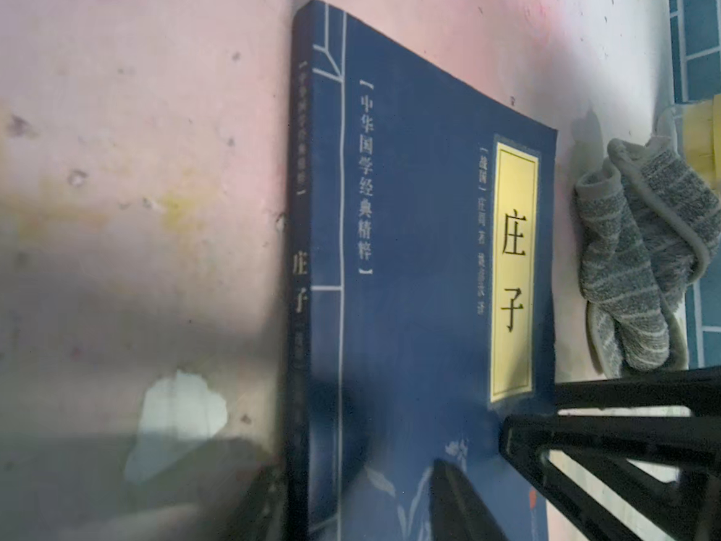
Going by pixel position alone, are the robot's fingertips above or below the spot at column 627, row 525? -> above
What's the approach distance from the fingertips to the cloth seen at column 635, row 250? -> 155 mm
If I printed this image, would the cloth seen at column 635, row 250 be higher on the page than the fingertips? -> yes
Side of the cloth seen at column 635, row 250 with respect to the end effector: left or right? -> right
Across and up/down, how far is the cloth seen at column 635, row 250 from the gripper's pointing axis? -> right by 165 mm, then down by 33 mm
